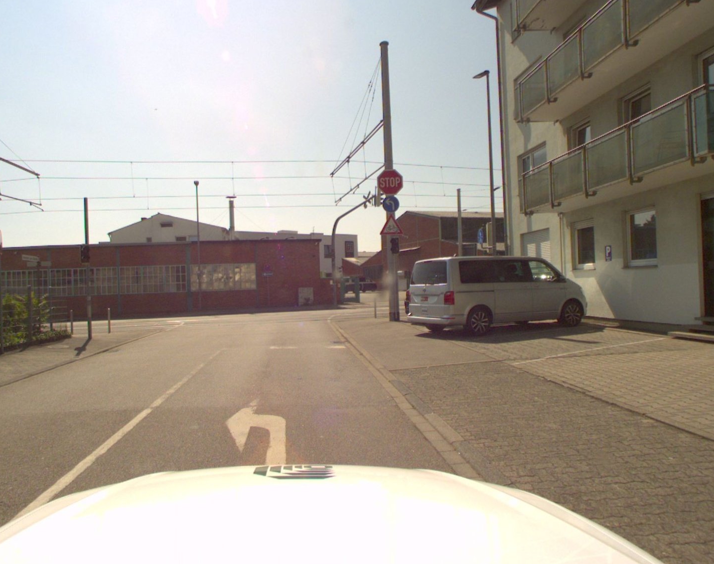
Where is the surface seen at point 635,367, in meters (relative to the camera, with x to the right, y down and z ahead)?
(3.91, 1.22, 7.68)

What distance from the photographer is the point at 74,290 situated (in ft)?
108

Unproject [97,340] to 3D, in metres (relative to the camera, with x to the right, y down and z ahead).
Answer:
(-7.90, 1.75, 13.60)

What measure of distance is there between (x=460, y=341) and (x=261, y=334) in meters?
6.76

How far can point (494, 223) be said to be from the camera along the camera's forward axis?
1915 cm

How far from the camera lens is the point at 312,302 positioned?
3704 cm

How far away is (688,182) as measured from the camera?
11096 mm

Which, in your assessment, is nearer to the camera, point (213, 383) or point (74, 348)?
point (213, 383)

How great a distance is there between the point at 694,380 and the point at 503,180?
1349cm

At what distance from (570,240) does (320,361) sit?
941 cm

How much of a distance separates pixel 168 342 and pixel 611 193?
1219 centimetres

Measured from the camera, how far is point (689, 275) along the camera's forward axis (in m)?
11.2

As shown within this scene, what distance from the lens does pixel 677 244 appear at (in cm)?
1144

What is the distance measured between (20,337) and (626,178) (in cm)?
1576

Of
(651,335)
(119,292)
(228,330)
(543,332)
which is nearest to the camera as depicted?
(651,335)

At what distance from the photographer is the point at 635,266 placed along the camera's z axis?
1257 centimetres

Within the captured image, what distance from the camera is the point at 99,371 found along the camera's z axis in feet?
28.7

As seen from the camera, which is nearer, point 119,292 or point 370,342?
point 370,342

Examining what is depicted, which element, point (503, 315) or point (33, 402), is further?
point (503, 315)

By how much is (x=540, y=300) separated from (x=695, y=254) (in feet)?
10.5

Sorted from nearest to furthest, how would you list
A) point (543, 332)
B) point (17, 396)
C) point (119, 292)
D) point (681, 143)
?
point (17, 396) < point (681, 143) < point (543, 332) < point (119, 292)

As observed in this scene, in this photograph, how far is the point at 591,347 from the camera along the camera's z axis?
9801 mm

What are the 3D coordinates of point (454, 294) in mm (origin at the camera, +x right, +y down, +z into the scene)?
(2169, 296, 11934)
